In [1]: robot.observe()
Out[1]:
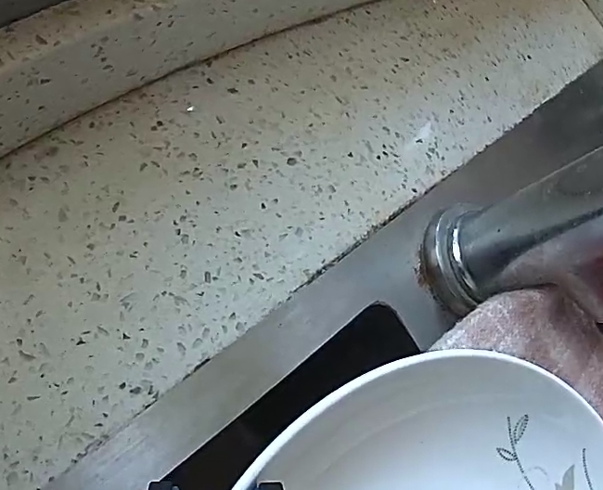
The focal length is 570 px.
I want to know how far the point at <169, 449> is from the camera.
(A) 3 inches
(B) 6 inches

B

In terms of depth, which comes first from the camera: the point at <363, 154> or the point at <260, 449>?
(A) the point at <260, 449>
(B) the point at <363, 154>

A

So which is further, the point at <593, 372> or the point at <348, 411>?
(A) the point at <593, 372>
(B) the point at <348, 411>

A

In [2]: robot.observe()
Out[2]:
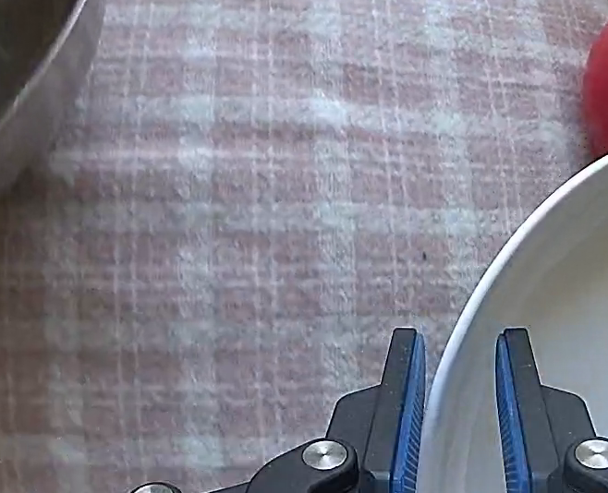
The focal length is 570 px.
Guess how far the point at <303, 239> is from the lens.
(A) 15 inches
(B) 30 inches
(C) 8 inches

C

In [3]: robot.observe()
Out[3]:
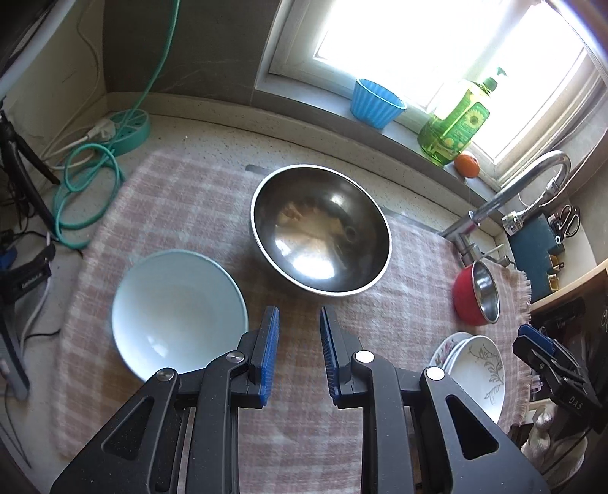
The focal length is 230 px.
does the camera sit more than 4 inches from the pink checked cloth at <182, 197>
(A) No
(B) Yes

B

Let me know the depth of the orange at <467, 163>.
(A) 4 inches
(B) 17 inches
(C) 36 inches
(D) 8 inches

B

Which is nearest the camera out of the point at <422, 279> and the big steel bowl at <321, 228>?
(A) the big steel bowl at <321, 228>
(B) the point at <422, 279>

A

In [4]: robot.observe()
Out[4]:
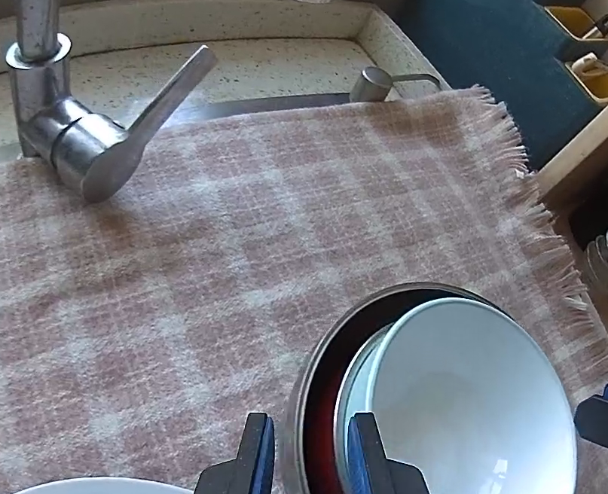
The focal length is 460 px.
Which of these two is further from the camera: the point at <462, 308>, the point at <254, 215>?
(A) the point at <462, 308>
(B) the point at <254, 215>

B

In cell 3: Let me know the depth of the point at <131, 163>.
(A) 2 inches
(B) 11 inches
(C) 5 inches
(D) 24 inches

B

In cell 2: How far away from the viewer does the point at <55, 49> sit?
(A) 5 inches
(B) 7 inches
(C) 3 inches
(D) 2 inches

A

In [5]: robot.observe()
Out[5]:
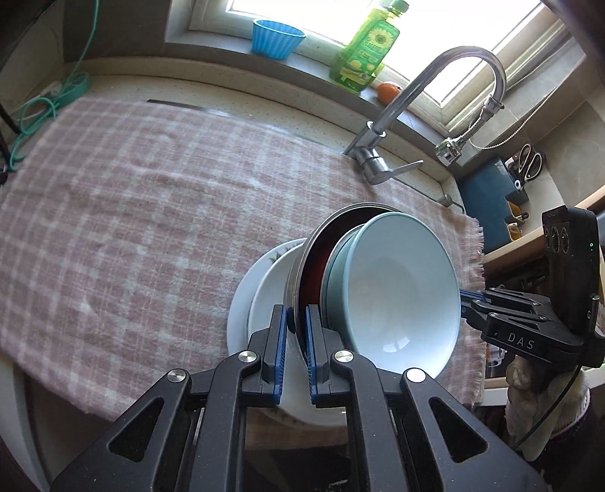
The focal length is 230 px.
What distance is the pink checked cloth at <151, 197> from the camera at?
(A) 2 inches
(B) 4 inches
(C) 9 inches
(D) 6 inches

C

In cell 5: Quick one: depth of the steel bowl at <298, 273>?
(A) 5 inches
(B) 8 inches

A

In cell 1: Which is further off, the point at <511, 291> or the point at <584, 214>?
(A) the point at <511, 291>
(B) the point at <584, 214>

A

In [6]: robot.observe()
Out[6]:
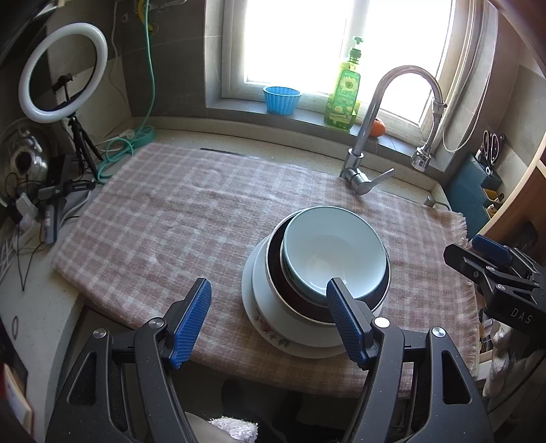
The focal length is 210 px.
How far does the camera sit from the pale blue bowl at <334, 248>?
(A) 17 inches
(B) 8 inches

B

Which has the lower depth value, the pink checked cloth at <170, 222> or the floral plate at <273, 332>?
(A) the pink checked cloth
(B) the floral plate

B

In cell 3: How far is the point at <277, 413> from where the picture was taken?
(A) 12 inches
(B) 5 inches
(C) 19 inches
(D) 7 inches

D

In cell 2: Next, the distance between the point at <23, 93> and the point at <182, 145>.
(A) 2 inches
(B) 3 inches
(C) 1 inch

B

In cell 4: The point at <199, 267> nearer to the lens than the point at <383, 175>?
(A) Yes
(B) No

A

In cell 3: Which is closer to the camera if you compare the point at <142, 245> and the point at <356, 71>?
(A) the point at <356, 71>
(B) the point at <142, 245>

B

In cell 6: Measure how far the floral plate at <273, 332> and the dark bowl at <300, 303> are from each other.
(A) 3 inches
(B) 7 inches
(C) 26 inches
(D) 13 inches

A

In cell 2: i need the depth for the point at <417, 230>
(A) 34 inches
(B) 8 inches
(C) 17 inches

B

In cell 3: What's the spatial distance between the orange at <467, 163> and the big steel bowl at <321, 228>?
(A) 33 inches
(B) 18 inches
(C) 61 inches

B

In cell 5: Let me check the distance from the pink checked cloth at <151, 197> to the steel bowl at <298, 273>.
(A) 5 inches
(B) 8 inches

B

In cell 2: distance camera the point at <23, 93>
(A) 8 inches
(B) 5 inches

B

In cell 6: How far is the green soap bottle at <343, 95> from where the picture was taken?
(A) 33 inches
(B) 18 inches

B

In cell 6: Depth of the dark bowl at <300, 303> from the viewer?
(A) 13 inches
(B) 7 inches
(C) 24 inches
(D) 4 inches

B

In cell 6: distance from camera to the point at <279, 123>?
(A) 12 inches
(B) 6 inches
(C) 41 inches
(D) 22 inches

D

